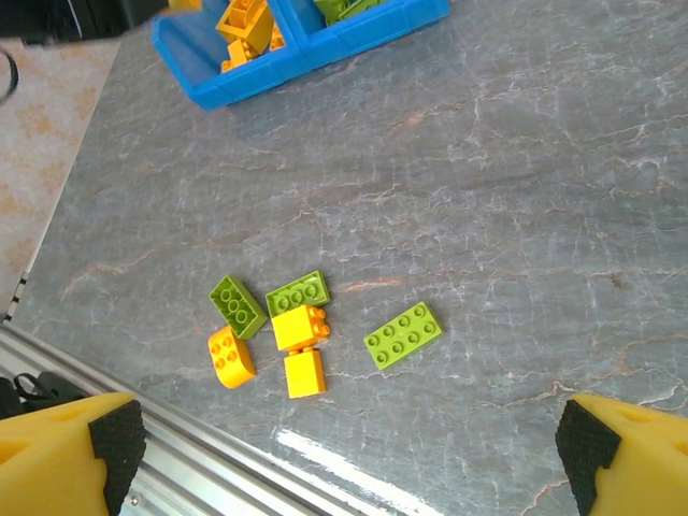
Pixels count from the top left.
Give me the longest visible dimension of the small green brick at pixel (414,328). I need it in centimetres. A rough figure will do. Say it as you would aloud. -> Six centimetres.
The small green brick at pixel (414,328) — how wide is it in reality (centimetres)? A rough figure will do. Say it as you would aloud. -> Three centimetres.
How far is the blue bin from where the picture was taken (centimetres)? A rough figure will do. Say it as you would aloud. -> Fifty centimetres.
I'd like the distance from the camera to the small green brick at pixel (414,328). I need it in centimetres. A rough figure will do. Say it as you would aloud. -> Thirty-six centimetres.
